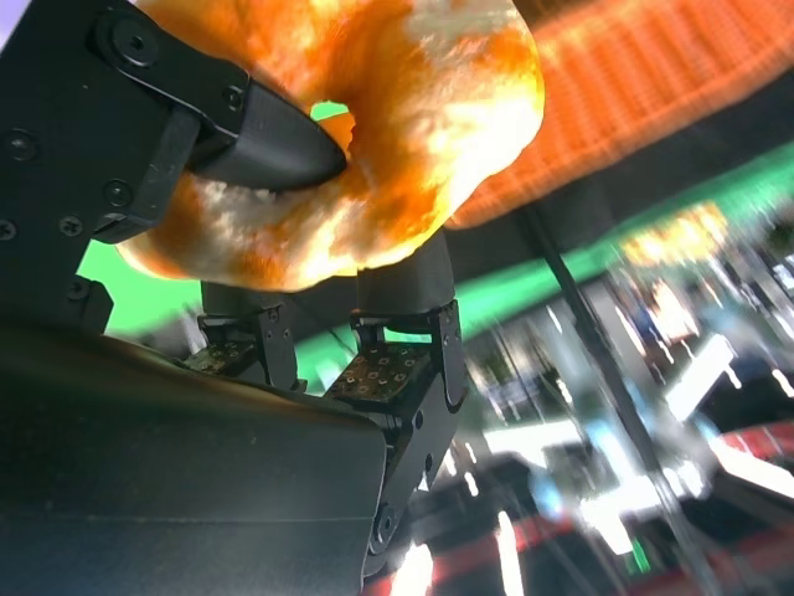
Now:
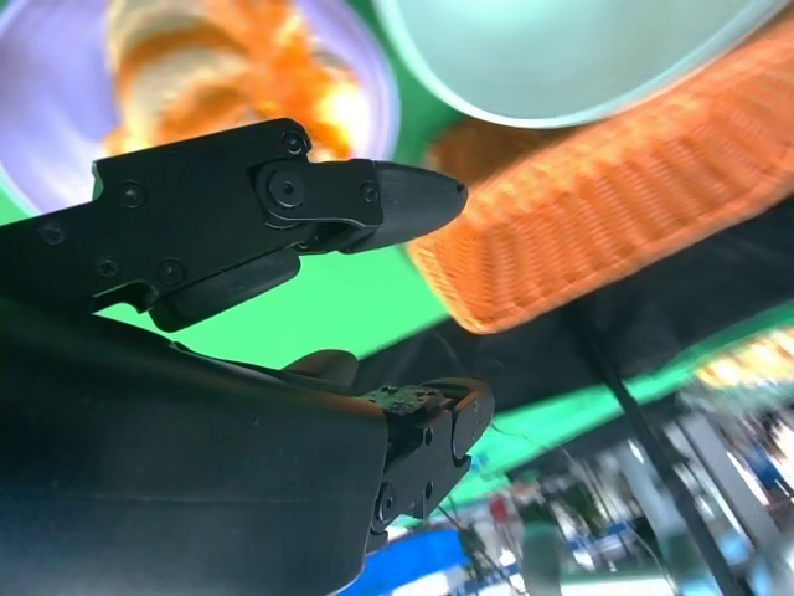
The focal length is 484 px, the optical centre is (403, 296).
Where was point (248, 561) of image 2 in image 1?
on the gripper
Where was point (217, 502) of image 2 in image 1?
on the gripper
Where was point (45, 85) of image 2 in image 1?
out of view
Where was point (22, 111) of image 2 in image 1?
out of view
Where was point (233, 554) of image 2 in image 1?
on the gripper
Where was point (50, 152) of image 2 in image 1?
out of view
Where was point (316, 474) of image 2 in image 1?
on the gripper
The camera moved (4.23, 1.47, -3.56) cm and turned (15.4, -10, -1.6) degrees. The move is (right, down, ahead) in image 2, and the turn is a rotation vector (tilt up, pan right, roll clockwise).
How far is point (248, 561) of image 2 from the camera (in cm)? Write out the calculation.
In image 1: it moves with the camera, so can't triangulate
Depth ≈ 6.5 cm
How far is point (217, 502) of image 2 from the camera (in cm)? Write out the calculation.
In image 1: it moves with the camera, so can't triangulate
Depth ≈ 6.1 cm
